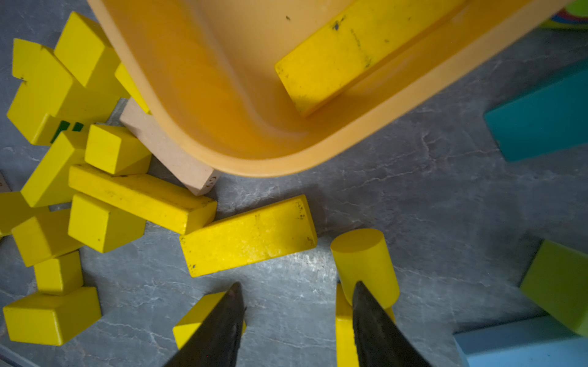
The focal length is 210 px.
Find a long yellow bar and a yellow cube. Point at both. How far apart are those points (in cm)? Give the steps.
Long yellow bar: at (160, 202), depth ≈ 12.2 cm
Yellow cube: at (103, 226), depth ≈ 13.2 cm
Difference across the image ≈ 4.6 cm
Depth difference = 13.2 - 12.2 = 1.0 cm
Total distance = sqrt(difference across the image^2 + depth difference^2) = sqrt(4.6^2 + 1.0^2) = 4.7 cm
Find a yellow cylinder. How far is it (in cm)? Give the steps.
Pixel: (360, 249)
Opposite edges: (339, 278), (391, 263)
Apparent size = sqrt((391 - 339)^2 + (278 - 263)^2) = 54 px
True size ≈ 2.8 cm
Distance = focal length * true size / apparent size = 210 * 2.8 / 54 = 10.9 cm
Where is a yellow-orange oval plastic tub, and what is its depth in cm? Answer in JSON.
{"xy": [199, 51], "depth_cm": 12.3}
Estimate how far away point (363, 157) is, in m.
0.125
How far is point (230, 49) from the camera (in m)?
0.130
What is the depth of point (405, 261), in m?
0.126
